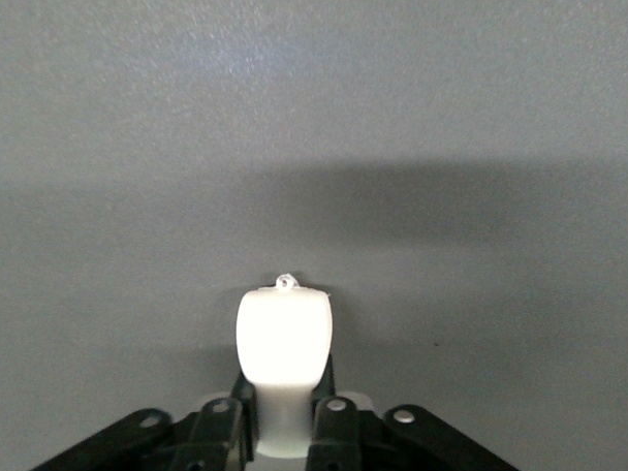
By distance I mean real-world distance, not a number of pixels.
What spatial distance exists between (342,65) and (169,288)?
0.106 meters

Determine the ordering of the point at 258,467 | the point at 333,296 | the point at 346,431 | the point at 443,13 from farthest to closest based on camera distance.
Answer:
the point at 258,467 → the point at 333,296 → the point at 443,13 → the point at 346,431

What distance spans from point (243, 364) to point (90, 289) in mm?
77

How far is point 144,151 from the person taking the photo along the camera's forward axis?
146 mm

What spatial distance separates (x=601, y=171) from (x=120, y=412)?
0.219 m

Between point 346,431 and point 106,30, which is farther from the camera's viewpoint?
point 106,30

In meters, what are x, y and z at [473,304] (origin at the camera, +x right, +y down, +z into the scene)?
(0.063, 0.027, 0.157)

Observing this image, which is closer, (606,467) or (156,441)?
(156,441)

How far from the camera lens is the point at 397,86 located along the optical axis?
0.136 meters

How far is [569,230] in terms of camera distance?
0.484 feet

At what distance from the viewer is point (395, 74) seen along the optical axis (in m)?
0.135

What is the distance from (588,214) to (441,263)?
56mm

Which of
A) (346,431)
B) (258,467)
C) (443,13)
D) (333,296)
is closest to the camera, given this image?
(346,431)

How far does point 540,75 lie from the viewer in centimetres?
13.4

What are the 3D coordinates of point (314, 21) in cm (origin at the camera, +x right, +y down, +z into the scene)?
(0.0, -7.0, 13.2)

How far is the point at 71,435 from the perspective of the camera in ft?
0.600

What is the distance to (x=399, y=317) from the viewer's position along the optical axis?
16.0 cm

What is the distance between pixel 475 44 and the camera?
13.2 cm

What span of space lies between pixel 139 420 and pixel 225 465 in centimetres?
3.5

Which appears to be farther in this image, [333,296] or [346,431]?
[333,296]

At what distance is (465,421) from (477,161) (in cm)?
11.3

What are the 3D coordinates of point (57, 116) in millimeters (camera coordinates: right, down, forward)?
(-92, -43, 143)

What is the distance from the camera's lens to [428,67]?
134 millimetres
